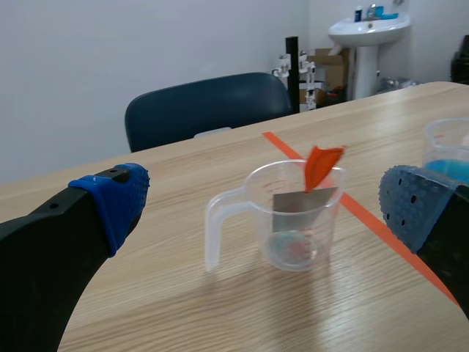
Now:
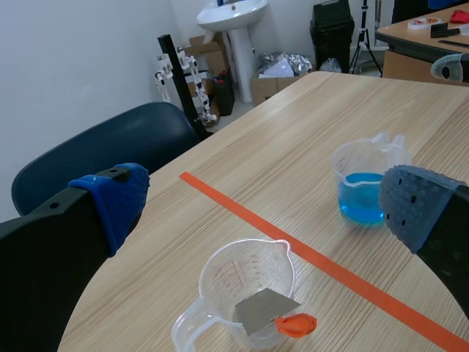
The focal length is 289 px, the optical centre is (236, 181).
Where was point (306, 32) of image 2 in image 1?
[446, 64]
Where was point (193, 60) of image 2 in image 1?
[313, 66]
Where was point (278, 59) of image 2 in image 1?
[402, 85]
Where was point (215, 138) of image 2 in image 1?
[310, 113]
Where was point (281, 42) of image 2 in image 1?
[411, 69]
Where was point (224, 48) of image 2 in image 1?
[347, 64]
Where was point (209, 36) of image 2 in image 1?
[336, 49]
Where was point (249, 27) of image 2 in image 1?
[381, 48]
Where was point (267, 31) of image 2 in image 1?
[400, 55]
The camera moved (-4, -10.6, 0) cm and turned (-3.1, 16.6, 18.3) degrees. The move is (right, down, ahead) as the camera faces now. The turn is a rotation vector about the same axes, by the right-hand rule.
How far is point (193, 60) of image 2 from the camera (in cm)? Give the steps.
In image 1: (313, 66)
Lens distortion: small
Without the rotation = (313, 66) rotated by (3.1, -16.6, -18.3) degrees = (187, 44)
Shift in y = 44 - 60 = -16 px
Pixels from centre = 44 - 181 = -137 px
Depth = (focal length * move down - pixels from centre * move ahead) / shift = (289 * (-10.6) - (-137) * 0) / (-16) = (-3063.4 - 0) / (-16) = -3063.4 / (-16) = 191.5 cm
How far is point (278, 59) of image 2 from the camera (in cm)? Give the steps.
In image 1: (402, 85)
Lens distortion: small
Without the rotation = (402, 85) rotated by (3.1, -16.6, -18.3) degrees = (271, 46)
Shift in y = 46 - 59 = -13 px
Pixels from centre = 46 - 181 = -135 px
Depth = (focal length * move down - pixels from centre * move ahead) / shift = (289 * (-10.6) - (-135) * 0) / (-13) = (-3063.4 - 0) / (-13) = -3063.4 / (-13) = 235.6 cm
